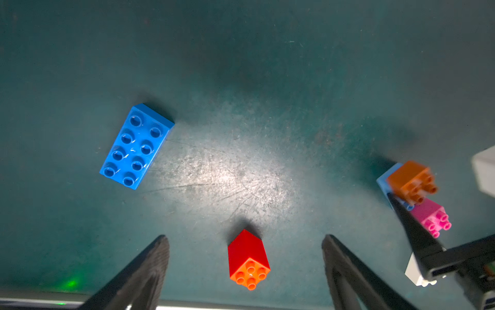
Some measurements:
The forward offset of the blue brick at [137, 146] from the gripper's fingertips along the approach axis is 2.6 in.
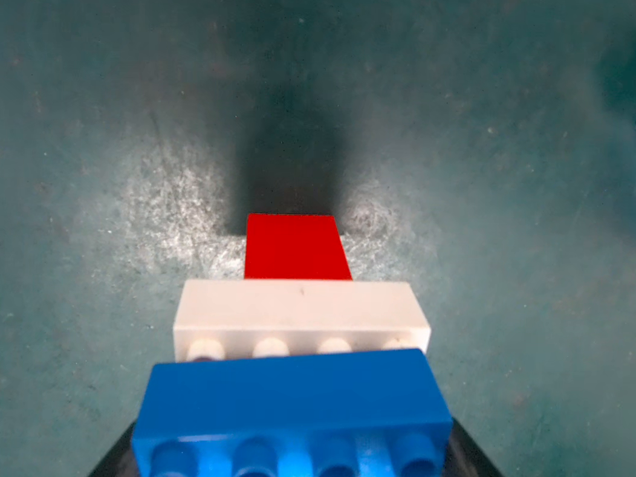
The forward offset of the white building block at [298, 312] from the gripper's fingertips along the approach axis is 0.7 in.
